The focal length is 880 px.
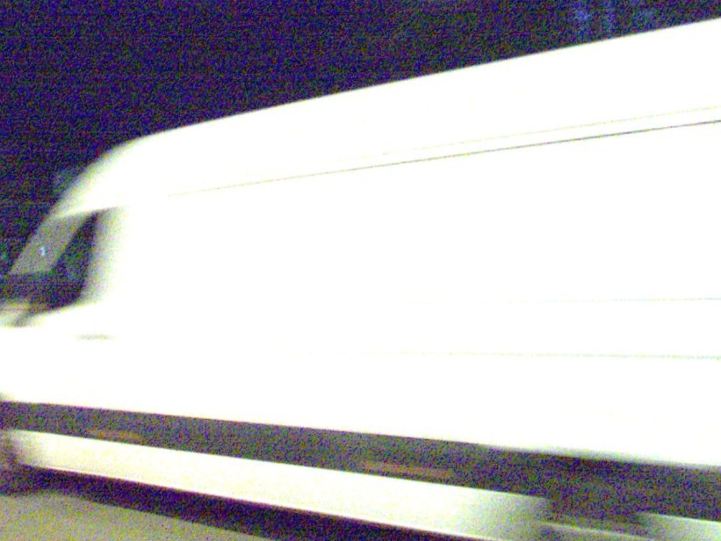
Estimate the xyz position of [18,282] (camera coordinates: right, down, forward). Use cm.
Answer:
(-240, 8, 585)

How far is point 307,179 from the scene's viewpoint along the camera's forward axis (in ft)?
16.0

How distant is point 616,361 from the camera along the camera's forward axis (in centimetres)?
390

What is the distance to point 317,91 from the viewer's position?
16.2ft

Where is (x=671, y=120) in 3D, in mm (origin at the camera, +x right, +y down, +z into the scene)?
(1256, -603, 3946)

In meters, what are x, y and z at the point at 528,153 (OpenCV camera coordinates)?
(0.74, -0.52, 4.24)

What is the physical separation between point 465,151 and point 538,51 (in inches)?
21.8

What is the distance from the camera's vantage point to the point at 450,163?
14.5ft

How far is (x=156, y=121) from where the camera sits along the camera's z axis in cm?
542

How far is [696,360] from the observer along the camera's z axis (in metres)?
3.75

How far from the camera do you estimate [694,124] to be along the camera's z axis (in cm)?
389

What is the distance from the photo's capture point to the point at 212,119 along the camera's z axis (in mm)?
5395

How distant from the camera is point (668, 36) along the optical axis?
407 centimetres

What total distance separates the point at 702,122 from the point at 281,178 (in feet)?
6.92
